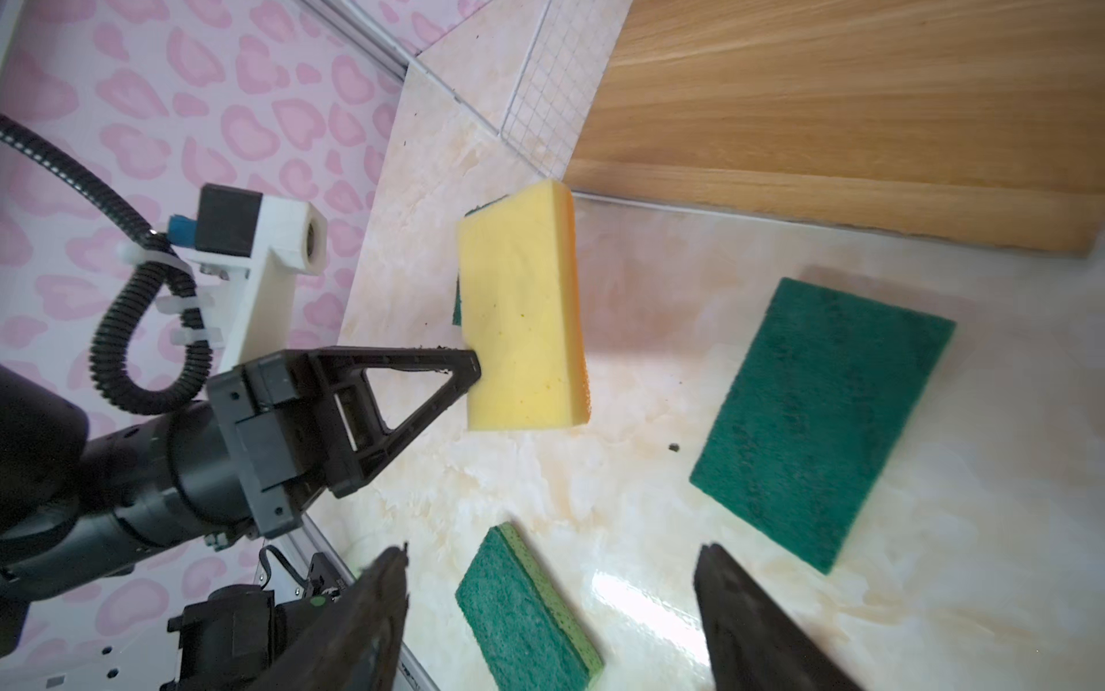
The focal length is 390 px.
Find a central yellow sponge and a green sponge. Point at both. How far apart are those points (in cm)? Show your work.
Central yellow sponge: at (519, 286), depth ~ 19.6 cm
Green sponge: at (842, 358), depth ~ 17.9 cm
Difference across the image ~ 15.4 cm
Depth difference = 19.6 - 17.9 = 1.7 cm
Distance = sqrt(difference across the image**2 + depth difference**2) = sqrt(15.4**2 + 1.7**2) = 15.5 cm
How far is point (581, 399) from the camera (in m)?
0.184
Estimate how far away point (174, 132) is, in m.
0.532
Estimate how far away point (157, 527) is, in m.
0.162
